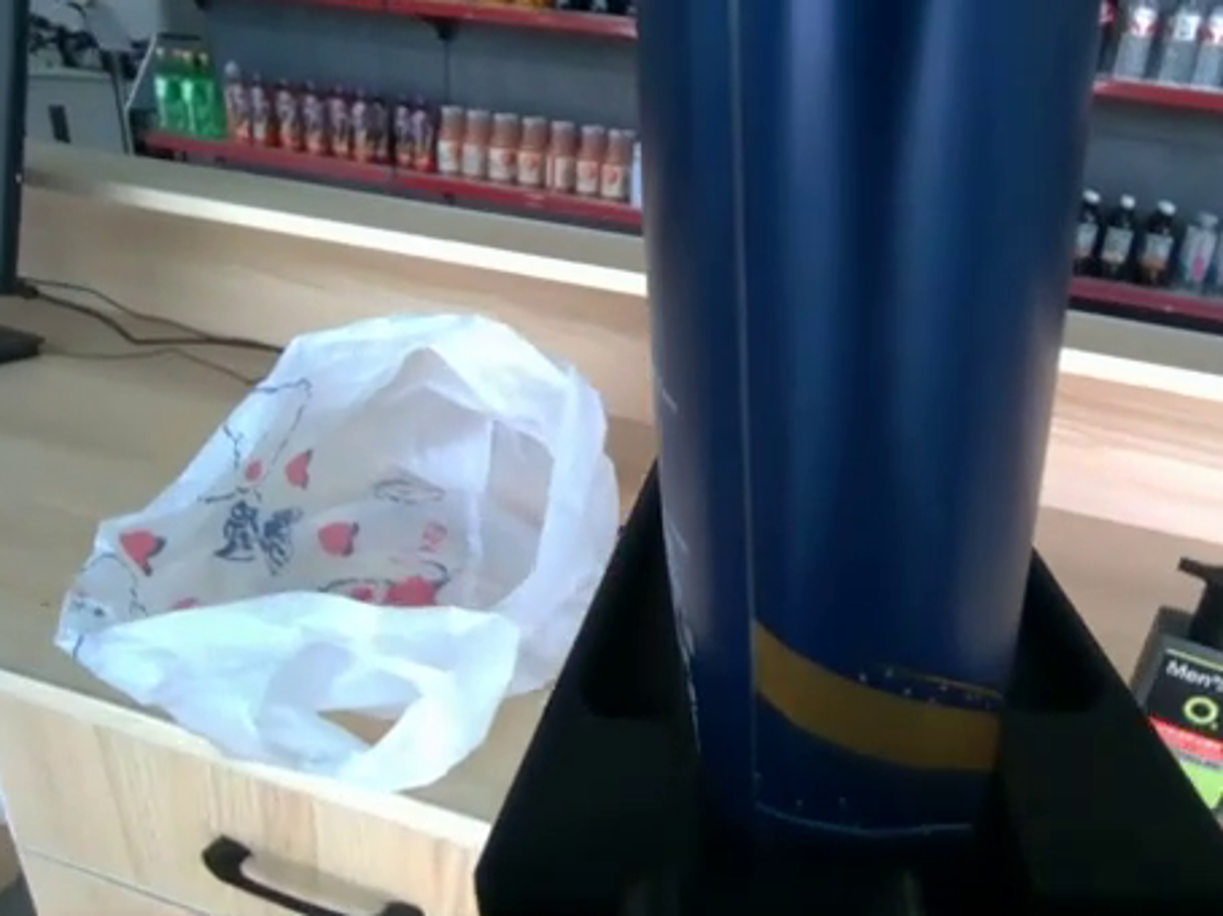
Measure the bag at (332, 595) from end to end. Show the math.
True size: about 29.3 cm
Edge pixels: (193, 729), (573, 366)
Size in the image = sqrt((573 - 193)^2 + (729 - 366)^2) = 526 px
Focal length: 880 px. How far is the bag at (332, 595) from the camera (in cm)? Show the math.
Depth = focal length * true size / size in the image = 880 * 29.3 / 526 = 49.0 cm
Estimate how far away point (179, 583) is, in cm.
46.5
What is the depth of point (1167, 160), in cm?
215.9
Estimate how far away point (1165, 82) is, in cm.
197.1
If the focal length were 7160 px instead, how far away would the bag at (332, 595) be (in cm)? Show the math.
Depth = focal length * true size / size in the image = 7160 * 29.3 / 526 = 398.8 cm
